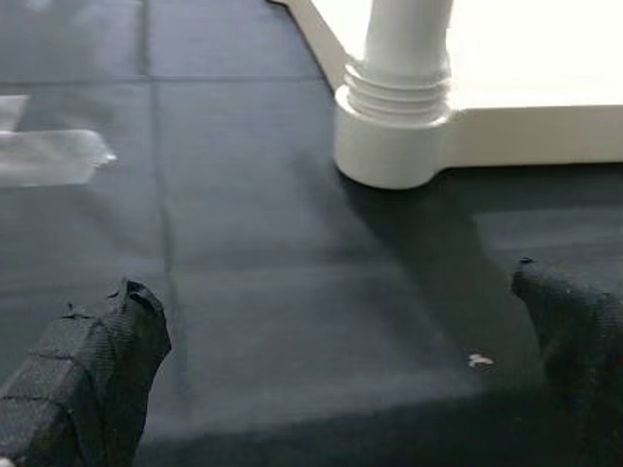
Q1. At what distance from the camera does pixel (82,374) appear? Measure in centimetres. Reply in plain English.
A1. The depth is 7.2 centimeters.

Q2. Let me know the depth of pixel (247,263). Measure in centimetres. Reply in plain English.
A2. The camera is 23.4 centimeters from pixel (247,263).

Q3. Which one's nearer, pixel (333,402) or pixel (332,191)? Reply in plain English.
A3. Pixel (333,402) is closer.

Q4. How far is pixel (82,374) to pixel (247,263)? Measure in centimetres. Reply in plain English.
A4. I'd say 16.3 centimeters.

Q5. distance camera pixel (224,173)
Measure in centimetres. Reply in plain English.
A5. That's 28.9 centimeters.

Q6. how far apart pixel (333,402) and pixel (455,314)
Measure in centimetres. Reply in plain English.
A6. I'd say 6.3 centimeters.

